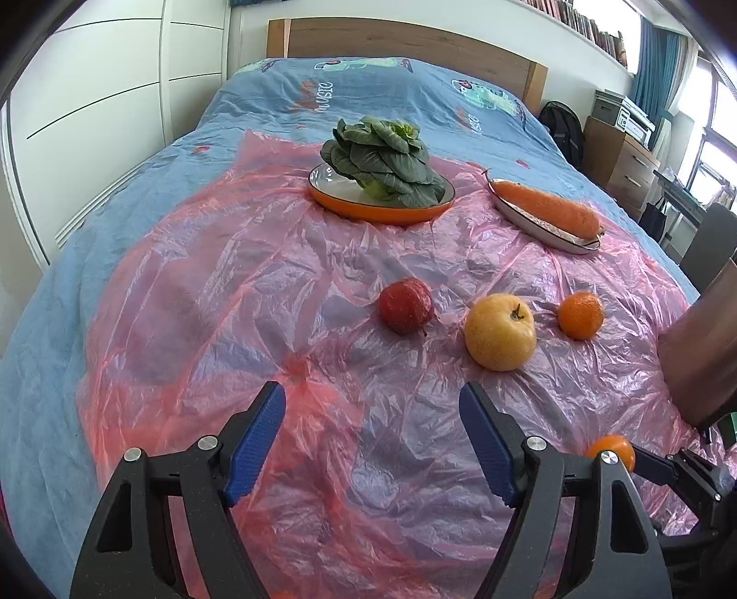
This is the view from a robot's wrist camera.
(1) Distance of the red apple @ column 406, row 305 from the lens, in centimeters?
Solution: 17 cm
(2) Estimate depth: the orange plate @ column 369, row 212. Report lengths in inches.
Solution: 10 in
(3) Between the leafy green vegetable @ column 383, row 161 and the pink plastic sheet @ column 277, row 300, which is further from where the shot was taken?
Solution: the leafy green vegetable
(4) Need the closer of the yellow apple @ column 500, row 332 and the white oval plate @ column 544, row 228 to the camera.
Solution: the yellow apple
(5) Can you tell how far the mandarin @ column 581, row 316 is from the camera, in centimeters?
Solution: 19 cm
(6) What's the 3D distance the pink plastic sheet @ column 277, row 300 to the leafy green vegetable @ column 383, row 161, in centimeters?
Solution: 18 cm
